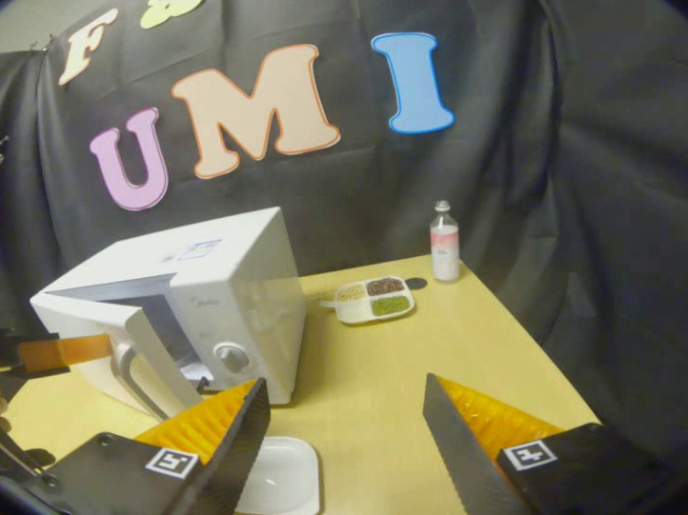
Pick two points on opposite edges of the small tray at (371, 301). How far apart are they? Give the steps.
Actual span ~ 16.8 cm
Opposite edges: (334, 308), (412, 293)
Span in the image = sqrt((412 - 334)**2 + (308 - 293)**2) = 79 px
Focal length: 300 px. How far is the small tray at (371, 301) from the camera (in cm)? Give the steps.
Distance = focal length * actual span / span in the image = 300 * 16.8 / 79 = 63.8 cm
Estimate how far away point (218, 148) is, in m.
0.657
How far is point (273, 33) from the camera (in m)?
0.526
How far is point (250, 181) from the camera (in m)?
0.701
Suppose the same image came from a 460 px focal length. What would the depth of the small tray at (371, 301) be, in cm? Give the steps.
Distance = focal length * actual span / span in the image = 460 * 16.8 / 79 = 97.8 cm
